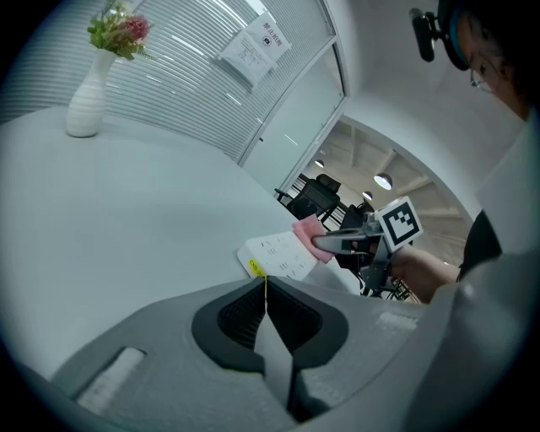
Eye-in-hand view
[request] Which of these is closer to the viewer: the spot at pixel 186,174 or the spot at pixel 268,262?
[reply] the spot at pixel 268,262
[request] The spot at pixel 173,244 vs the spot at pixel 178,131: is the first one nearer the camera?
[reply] yes
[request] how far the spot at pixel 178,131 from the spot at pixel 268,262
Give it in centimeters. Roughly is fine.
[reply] 87 cm
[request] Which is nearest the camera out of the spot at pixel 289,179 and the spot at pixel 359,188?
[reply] the spot at pixel 289,179
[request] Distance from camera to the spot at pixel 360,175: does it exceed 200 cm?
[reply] yes
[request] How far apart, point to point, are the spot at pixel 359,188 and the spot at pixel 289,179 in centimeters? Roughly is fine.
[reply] 340 cm
